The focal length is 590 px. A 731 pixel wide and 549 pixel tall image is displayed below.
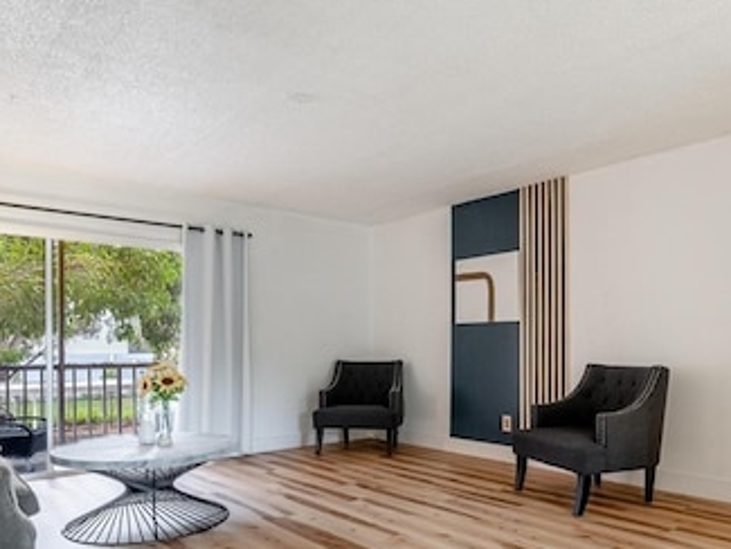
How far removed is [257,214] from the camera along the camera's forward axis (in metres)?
5.86

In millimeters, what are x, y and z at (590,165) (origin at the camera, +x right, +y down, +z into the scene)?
(1678, -776, 4374)

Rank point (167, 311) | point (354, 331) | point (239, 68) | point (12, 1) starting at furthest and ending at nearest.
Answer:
point (354, 331) → point (167, 311) → point (239, 68) → point (12, 1)

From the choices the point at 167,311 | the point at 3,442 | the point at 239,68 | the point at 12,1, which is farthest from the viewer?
the point at 167,311

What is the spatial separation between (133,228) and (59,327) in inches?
39.1

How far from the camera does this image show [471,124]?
364 cm

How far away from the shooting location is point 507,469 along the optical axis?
4.55 m

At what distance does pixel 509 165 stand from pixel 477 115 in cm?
101

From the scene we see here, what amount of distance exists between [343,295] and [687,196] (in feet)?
11.5

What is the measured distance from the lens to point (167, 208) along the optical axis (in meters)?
5.37

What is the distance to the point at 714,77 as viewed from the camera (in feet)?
9.60

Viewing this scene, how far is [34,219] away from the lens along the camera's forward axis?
4.72m

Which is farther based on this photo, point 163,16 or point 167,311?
point 167,311

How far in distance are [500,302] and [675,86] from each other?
241cm

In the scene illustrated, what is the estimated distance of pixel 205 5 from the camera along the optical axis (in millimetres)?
2497

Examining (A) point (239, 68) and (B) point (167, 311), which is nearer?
(A) point (239, 68)

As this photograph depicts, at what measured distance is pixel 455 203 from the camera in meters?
5.58

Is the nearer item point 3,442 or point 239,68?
point 239,68

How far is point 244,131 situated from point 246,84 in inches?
26.6

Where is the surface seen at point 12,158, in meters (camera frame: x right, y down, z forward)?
(-2.42, -0.76, 4.44)

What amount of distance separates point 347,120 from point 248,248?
94.1 inches

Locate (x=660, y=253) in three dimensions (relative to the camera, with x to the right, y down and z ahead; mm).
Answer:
(2053, -130, 3981)

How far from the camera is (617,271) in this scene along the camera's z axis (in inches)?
166
